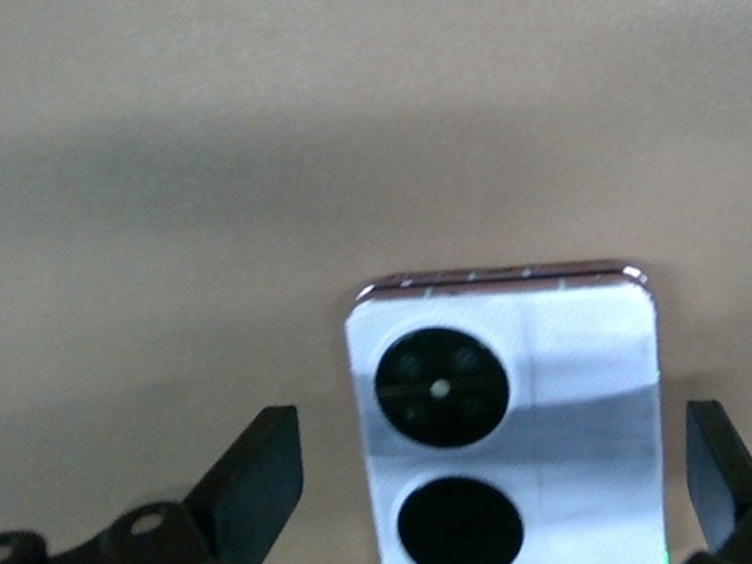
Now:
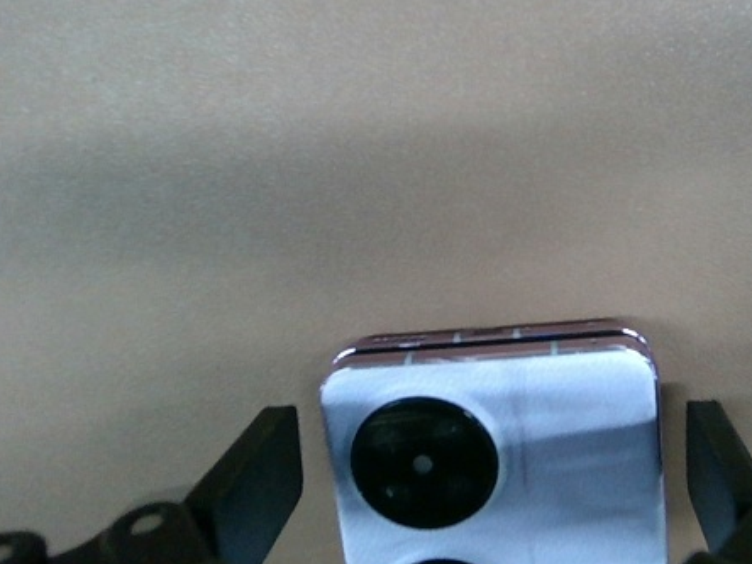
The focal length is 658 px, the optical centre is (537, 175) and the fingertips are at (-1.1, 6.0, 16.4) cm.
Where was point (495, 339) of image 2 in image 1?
[507, 277]
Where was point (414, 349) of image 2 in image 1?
[432, 285]
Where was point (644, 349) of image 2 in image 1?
[645, 284]
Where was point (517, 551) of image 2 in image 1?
[526, 469]
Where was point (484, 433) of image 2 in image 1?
[496, 361]
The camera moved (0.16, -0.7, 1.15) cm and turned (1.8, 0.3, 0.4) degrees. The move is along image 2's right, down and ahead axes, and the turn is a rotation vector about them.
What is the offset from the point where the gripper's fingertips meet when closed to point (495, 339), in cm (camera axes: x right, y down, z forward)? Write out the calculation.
In image 1: (507, 277)
Lens distortion: small
With the camera's turn undone = (507, 277) rotated by (-1.8, -0.3, -0.4) degrees = (504, 299)
Disparity in y = 299 - 339 = -40 px
Pixels from centre = 299 - 175 = 124 px
Depth = (focal length * move down - pixels from centre * move ahead) / disparity = (658 * (-0.7) - 124 * 1.15) / (-40) = (-460.6 - 142.6) / (-40) = -603.2 / (-40) = 15.1 cm
Right of the camera = (x - centre x) * depth / focal length = (495 - 537) * 15.1 / 658 = -1.0 cm
Down from the camera = (y - centre y) * depth / focal length = (339 - 175) * 15.1 / 658 = 3.8 cm
Offset = (right, down, depth) - fingertips = (-1.0, 3.8, 15.1) - (-1.1, 6.0, 16.4) = (0.1, -2.2, -1.3) cm
Between the fingers? no
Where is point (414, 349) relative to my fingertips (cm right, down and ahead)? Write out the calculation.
In image 1: (432, 285)
Lens distortion: small
With the camera's turn undone = (432, 285) rotated by (-1.8, -0.3, -0.4) degrees = (429, 307)
Disparity in y = 307 - 349 = -42 px
Pixels from centre = 307 - 175 = 132 px
Depth = (focal length * move down - pixels from centre * move ahead) / disparity = (658 * (-0.7) - 132 * 1.15) / (-42) = (-460.6 - 151.8) / (-42) = -612.4 / (-42) = 14.6 cm
Right of the camera = (x - centre x) * depth / focal length = (414 - 537) * 14.6 / 658 = -2.7 cm
Down from the camera = (y - centre y) * depth / focal length = (349 - 175) * 14.6 / 658 = 3.9 cm
Offset = (right, down, depth) - fingertips = (-2.7, 3.9, 14.6) - (-1.1, 6.0, 16.4) = (-1.6, -2.1, -1.8) cm
Between the fingers? no
